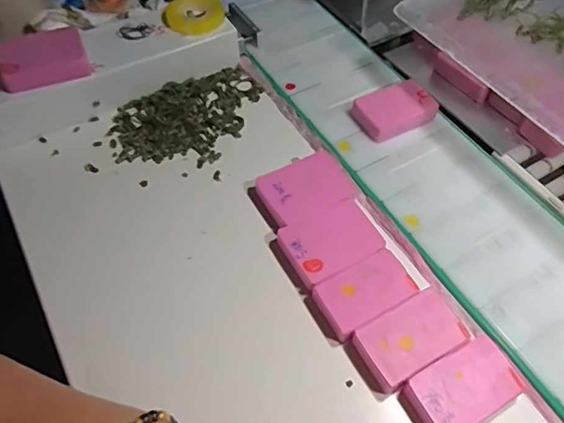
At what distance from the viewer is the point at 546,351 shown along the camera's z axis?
0.328m

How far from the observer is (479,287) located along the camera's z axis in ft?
1.170

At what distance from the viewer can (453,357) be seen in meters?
0.316

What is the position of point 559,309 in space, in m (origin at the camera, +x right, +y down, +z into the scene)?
(0.202, 0.072, 0.344)

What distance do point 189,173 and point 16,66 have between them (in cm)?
16.8

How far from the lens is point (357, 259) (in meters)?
0.366

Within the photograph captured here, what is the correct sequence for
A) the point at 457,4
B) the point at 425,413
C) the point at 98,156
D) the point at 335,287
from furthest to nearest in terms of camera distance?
the point at 98,156 → the point at 457,4 → the point at 335,287 → the point at 425,413

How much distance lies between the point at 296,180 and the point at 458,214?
138 millimetres

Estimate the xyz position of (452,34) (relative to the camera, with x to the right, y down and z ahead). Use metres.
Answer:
(0.142, -0.147, 0.399)

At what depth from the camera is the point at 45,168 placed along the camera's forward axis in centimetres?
46.4

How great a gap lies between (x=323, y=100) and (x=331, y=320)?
23.1 cm

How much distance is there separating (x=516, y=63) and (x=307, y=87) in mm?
198

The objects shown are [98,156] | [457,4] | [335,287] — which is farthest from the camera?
[98,156]

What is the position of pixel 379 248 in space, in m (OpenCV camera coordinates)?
(0.075, 0.028, 0.373)

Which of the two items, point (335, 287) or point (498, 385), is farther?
point (335, 287)

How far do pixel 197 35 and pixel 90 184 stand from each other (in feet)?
0.580

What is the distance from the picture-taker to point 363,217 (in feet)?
1.289

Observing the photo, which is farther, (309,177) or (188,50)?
(188,50)

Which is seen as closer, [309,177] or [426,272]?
[426,272]

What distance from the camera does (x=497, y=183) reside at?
0.414 metres

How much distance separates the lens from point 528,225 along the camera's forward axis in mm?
388

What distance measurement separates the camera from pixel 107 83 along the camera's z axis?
46.7cm

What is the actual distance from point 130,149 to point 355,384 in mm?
286
